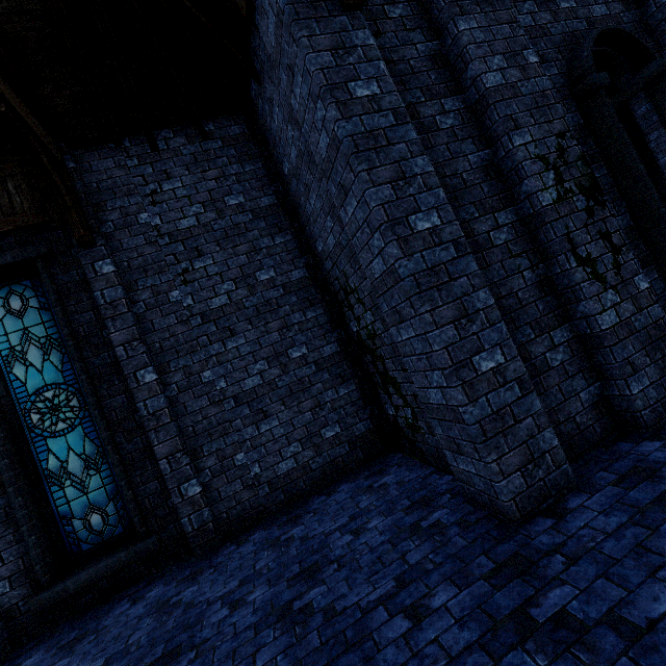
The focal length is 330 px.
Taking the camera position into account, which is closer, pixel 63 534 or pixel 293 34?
pixel 293 34

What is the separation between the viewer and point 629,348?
11.9ft

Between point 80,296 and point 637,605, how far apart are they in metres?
7.41

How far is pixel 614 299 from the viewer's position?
12.1 ft

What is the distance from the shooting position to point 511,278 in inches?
148

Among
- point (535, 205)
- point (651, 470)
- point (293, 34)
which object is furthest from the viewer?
point (535, 205)

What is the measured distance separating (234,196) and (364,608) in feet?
20.9

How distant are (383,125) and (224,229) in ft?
12.4

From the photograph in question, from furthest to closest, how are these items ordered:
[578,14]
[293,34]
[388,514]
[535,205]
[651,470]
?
1. [578,14]
2. [388,514]
3. [535,205]
4. [293,34]
5. [651,470]

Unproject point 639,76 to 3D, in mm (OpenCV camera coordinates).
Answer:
(4310, -3608, 4684)

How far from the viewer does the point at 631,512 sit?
263cm

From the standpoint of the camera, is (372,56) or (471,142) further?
(471,142)

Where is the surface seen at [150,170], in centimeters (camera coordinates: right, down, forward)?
(-329, -294, 601)

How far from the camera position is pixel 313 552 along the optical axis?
156 inches

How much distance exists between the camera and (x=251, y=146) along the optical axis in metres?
6.53

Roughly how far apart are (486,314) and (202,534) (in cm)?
526

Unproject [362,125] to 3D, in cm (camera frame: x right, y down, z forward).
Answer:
(29, -205, 329)

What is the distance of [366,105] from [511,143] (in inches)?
67.6

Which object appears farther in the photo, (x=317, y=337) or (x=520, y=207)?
(x=317, y=337)

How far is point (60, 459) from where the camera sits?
5.39 m

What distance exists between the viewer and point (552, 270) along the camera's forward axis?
12.6 feet

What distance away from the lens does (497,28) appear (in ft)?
12.9

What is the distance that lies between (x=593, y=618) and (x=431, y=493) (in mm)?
2184
